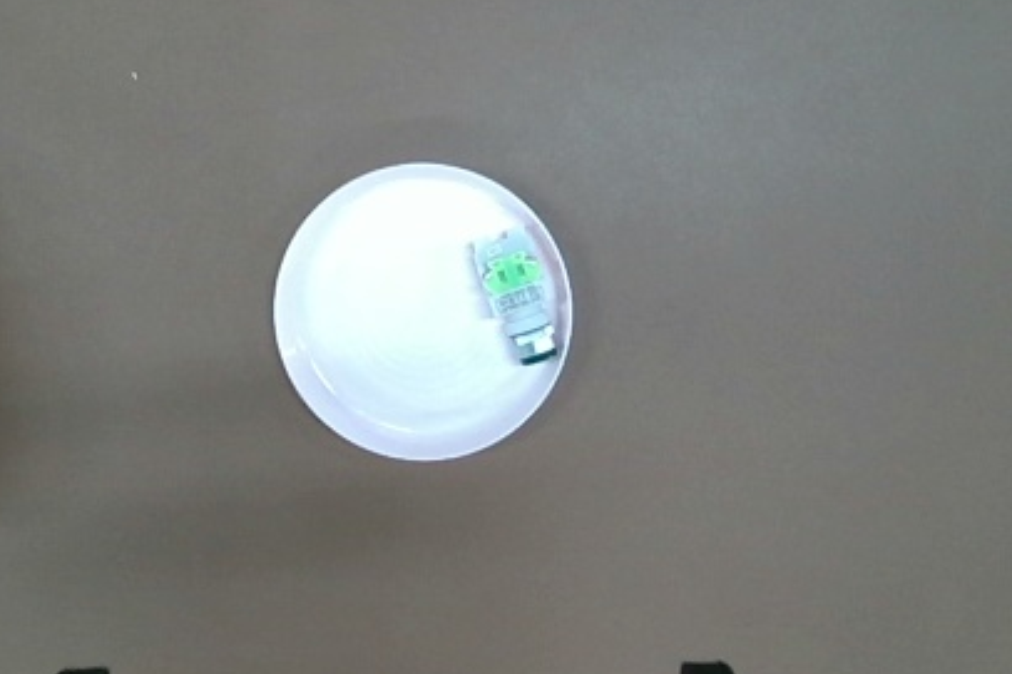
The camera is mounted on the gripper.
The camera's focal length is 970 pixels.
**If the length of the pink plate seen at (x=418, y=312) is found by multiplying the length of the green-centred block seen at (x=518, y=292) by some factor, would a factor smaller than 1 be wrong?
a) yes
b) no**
a

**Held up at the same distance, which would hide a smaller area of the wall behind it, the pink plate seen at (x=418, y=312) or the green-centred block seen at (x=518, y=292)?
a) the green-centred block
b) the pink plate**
a

